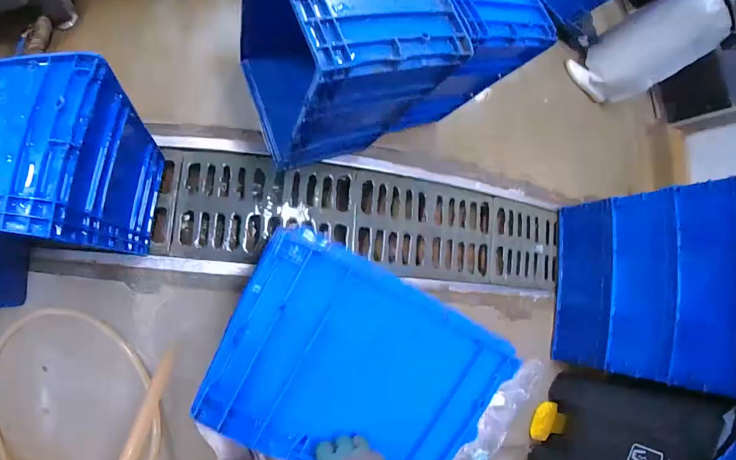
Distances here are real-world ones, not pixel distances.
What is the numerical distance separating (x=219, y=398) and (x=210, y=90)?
0.864 m

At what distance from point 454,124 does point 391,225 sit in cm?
41.7

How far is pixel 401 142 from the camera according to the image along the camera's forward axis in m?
1.142

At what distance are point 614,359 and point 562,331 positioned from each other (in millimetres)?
270

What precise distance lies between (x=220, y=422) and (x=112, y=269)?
2.219 feet

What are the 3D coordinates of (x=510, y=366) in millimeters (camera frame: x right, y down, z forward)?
(209, 188, 492)

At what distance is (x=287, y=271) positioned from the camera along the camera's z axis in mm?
414

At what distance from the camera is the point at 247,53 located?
3.198 feet

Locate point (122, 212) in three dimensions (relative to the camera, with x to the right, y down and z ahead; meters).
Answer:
(-0.481, -0.048, 0.638)

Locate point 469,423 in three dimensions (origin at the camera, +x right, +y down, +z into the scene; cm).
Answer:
(15.3, 27.0, 47.6)

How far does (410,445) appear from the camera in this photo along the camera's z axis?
0.456 meters

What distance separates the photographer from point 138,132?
0.638m

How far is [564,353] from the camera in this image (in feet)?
3.956

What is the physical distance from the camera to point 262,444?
0.405 meters

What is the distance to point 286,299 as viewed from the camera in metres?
0.410

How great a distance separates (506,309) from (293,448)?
3.198ft

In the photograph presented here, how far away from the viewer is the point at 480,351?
1.570 feet
